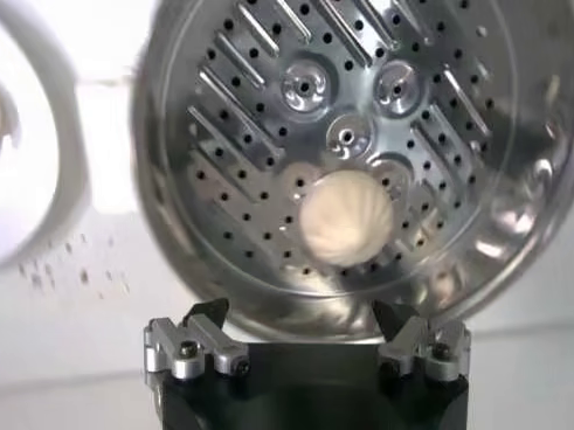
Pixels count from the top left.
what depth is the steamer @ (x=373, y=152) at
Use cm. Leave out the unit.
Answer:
32
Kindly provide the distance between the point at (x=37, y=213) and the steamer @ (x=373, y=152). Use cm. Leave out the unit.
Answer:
35
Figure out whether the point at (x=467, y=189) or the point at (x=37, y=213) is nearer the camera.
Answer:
point at (x=467, y=189)
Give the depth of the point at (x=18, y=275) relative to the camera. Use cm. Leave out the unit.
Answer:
46
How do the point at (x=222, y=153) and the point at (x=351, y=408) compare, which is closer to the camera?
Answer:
point at (x=351, y=408)
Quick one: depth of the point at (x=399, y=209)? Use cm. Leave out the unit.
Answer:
34
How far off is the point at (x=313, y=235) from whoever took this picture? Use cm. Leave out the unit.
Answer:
30
